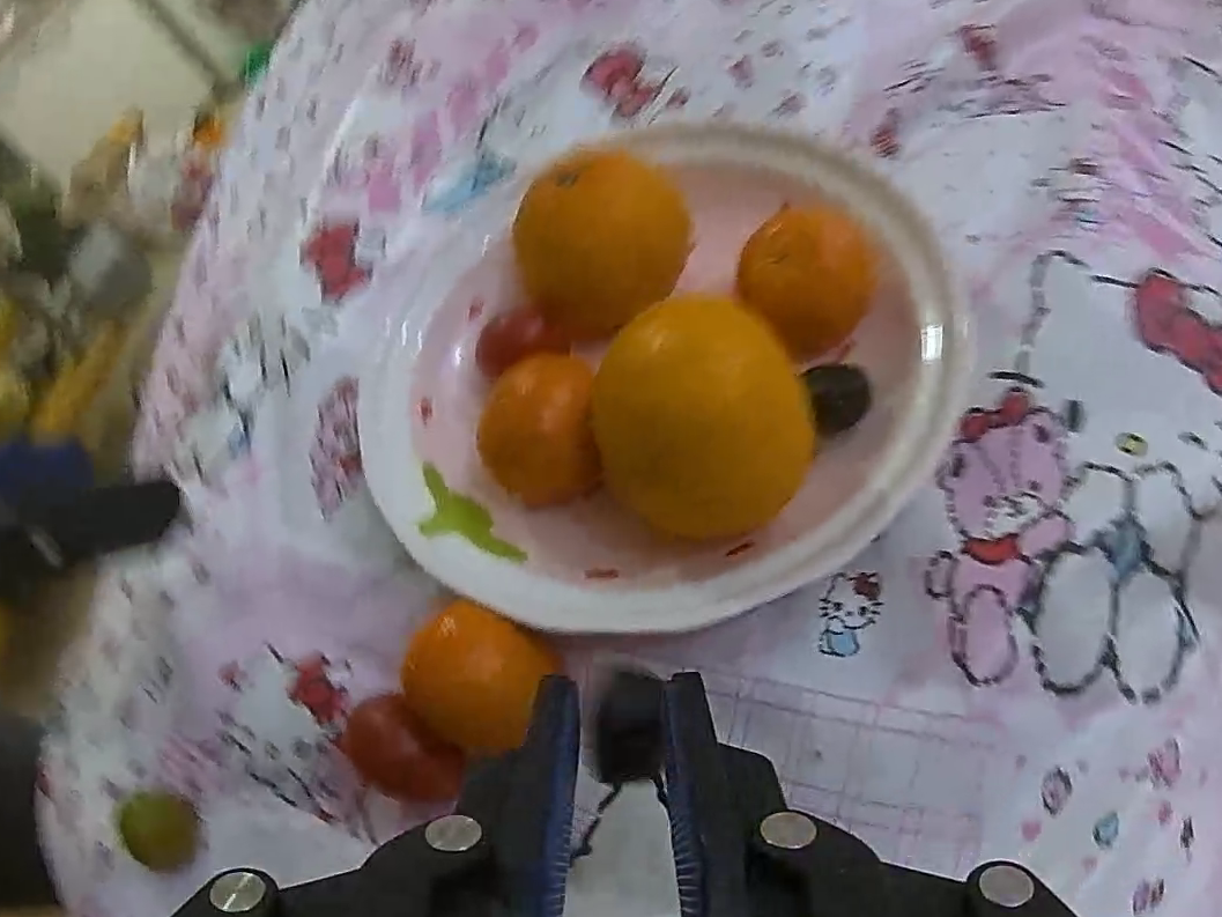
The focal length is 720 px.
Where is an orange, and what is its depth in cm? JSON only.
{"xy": [703, 422], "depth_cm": 16.4}
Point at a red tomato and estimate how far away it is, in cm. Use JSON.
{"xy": [389, 746], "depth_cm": 18.2}
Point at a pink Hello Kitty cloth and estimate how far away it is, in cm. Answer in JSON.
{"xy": [1211, 636], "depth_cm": 13.7}
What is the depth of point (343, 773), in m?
0.204
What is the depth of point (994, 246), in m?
0.200
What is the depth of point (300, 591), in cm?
23.4
